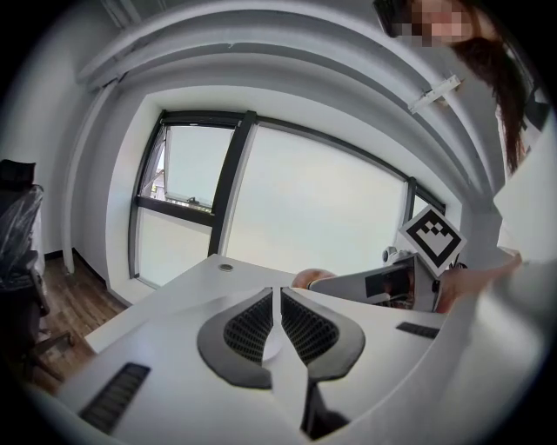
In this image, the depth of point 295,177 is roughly 38.9 in.
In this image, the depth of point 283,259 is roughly 40.5 in.
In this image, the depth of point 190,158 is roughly 40.5 in.
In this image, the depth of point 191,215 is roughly 34.7 in.
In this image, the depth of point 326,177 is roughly 39.4 in.
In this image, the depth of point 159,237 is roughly 36.8 in.
